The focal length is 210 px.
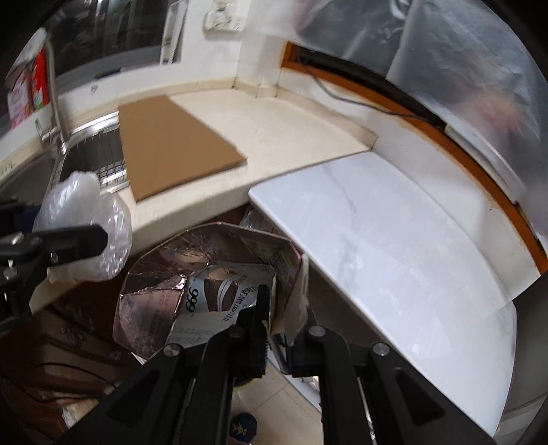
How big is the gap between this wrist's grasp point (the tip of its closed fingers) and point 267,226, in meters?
0.150

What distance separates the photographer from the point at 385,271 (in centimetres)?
23.8

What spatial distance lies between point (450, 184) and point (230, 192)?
1.546 feet

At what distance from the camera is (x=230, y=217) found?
12.45 inches

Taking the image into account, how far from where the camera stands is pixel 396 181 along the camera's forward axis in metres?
0.401

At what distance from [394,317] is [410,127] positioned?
421 millimetres

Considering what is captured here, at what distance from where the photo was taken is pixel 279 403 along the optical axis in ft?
2.176

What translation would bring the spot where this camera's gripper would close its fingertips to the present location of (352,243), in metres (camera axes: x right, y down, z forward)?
(0.098, -0.025, 0.126)

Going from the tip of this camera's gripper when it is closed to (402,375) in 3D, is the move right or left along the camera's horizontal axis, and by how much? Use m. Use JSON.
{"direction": "right", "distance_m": 0.042}

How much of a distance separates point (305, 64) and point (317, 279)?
0.637 m

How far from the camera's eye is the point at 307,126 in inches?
18.59

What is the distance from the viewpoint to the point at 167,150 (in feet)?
0.953

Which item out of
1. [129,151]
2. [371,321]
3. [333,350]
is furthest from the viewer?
[129,151]

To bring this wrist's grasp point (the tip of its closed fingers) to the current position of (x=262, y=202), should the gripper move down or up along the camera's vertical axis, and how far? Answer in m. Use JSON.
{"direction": "up", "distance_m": 0.078}

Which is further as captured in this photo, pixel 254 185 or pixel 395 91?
pixel 395 91

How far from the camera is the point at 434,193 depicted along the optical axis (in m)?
0.387

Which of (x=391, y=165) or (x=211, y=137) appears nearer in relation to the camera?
(x=211, y=137)

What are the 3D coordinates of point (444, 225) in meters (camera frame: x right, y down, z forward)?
(0.373, -0.021, 0.349)

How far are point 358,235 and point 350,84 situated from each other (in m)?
0.433

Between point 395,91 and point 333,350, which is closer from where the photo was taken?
point 333,350

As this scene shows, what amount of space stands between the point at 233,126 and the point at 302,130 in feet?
0.535

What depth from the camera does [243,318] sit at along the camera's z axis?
0.089 m

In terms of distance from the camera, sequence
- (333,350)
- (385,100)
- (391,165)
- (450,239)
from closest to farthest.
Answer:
1. (333,350)
2. (450,239)
3. (385,100)
4. (391,165)

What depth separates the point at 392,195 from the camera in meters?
0.356

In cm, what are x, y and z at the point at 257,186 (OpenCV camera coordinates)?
(-2.4, -6.9, 28.8)

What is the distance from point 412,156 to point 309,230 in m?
0.369

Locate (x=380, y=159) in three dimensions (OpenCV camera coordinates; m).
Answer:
(0.265, -0.191, 0.455)
